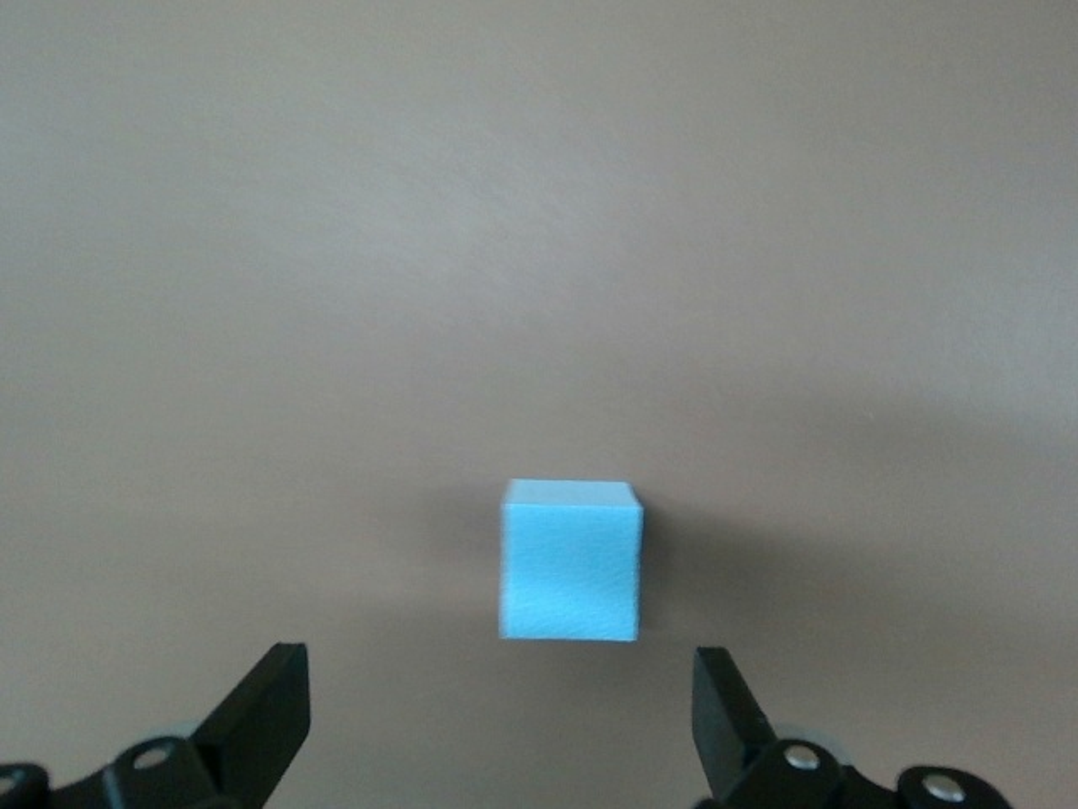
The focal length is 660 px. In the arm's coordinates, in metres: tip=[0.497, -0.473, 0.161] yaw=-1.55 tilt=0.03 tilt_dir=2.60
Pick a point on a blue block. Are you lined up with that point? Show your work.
Blue block: pixel (570, 531)
Going straight down, the gripper lands at: (524, 527)
Gap right in the picture ≈ 0.019 m
Gap up in the picture ≈ -0.002 m
Picture right, in the arm's axes = (cos(yaw), sin(yaw)) = (cos(-1.55), sin(-1.55)) = (0.021, -1.000)
Picture up, in the arm's axes = (-sin(yaw), cos(yaw)) = (1.000, 0.021)
Move = gap right × picture right + gap up × picture up = 0.019 × (0.021, -1.000) + (-0.002) × (1.000, 0.021) = (-0.002, -0.019) m
Target = tip + move = (0.497, -0.473) + (-0.002, -0.019) = (0.495, -0.492) m
Distance to move = √((-0.002)² + (-0.019)²) = 0.019 m
Lined up (within 0.02 m)? 0.019 < 0.02, so yes
